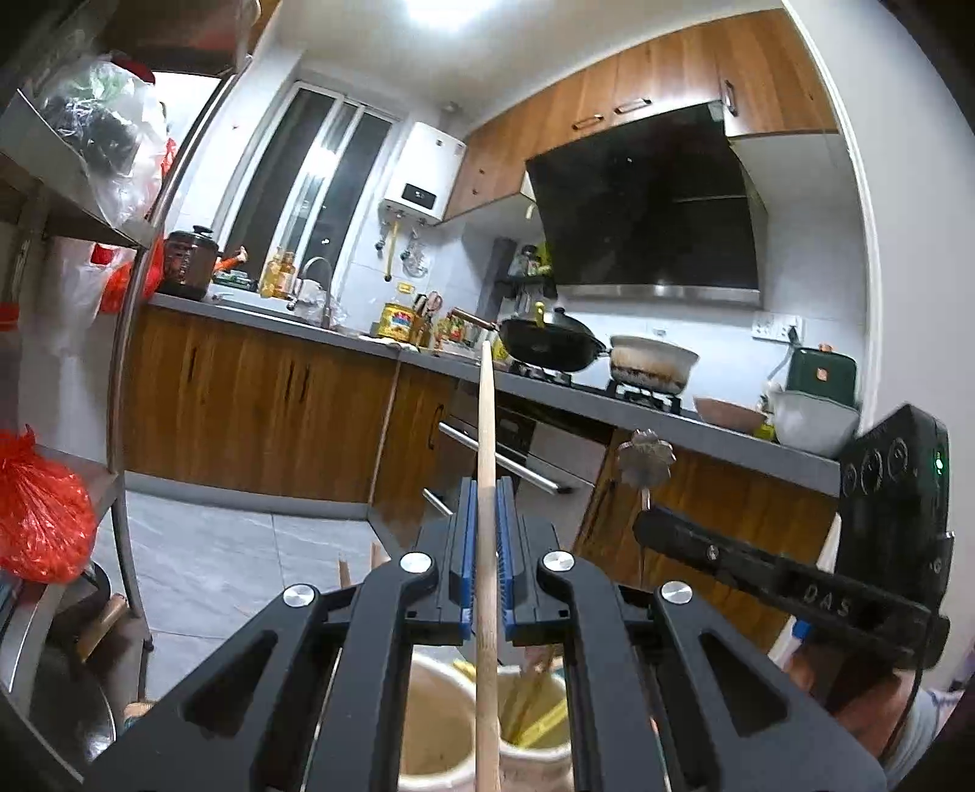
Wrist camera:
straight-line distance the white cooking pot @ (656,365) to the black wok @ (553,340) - 36.6 cm
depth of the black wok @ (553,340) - 111.7 cm
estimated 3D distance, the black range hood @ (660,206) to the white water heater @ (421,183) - 130.2 cm
